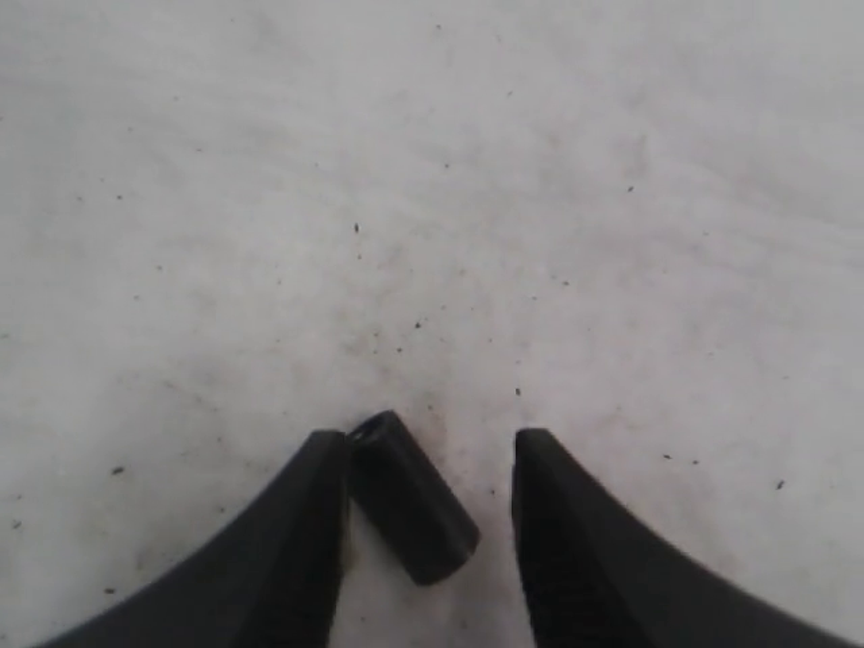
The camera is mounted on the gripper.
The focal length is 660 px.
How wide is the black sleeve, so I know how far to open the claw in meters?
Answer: 0.017 m.
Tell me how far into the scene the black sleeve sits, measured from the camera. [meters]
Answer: 0.138 m.
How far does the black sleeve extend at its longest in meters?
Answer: 0.036 m.
